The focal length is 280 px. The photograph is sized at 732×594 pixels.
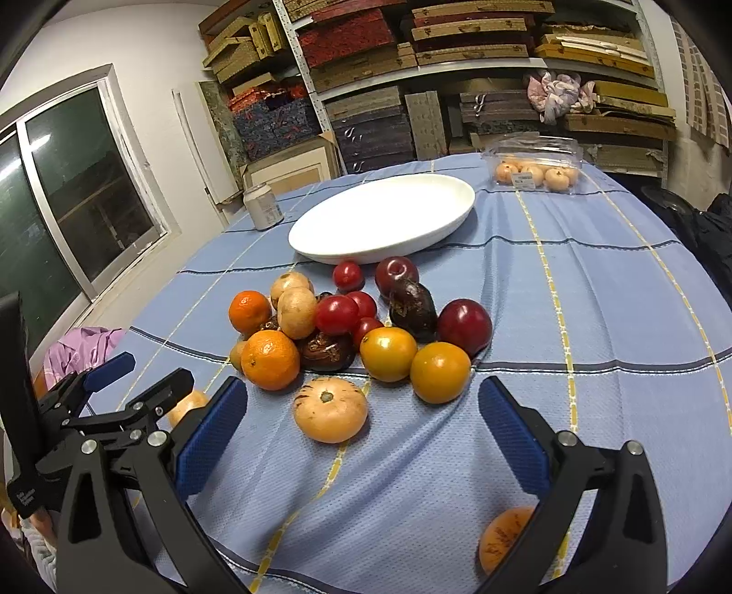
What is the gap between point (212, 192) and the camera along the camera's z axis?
141.0 cm

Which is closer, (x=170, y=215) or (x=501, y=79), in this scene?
(x=501, y=79)

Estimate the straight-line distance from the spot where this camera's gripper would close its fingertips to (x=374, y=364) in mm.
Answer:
52

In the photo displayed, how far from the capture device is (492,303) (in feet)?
0.722

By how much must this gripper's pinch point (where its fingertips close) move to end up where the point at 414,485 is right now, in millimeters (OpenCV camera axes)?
(29, 69, 3)

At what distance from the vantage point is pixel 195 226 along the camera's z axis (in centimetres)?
134.2

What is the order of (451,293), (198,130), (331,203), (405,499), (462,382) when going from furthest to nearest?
(198,130)
(331,203)
(451,293)
(462,382)
(405,499)

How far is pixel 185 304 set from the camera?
0.400 m

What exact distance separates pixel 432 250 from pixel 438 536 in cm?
27.6

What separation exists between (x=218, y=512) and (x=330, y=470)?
94 millimetres

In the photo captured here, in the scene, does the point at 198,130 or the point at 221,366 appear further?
the point at 198,130

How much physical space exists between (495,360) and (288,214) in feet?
1.760

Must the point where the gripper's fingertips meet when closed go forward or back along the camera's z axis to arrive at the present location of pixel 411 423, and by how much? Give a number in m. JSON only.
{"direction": "forward", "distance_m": 0.035}

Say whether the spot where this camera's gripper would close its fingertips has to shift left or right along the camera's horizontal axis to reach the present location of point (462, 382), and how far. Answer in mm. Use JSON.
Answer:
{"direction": "right", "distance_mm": 59}

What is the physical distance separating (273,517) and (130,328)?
46.4cm

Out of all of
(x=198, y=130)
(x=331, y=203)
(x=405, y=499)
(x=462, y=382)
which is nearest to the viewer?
(x=405, y=499)

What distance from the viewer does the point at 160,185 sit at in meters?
1.110

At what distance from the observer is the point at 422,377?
0.159m

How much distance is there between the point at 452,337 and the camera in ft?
0.585

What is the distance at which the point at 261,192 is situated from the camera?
51.3 cm

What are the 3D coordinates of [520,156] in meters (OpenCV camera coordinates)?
(0.275, -0.249, 0.383)

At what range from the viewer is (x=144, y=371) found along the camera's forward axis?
292 mm

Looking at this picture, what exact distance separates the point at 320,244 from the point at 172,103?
1.583 m

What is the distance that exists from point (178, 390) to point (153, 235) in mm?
1513

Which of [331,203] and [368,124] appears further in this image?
[368,124]

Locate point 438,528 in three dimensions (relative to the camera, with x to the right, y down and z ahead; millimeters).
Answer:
(41, 121, 108)

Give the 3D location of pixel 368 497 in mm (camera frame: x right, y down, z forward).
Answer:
(4, 110, 129)
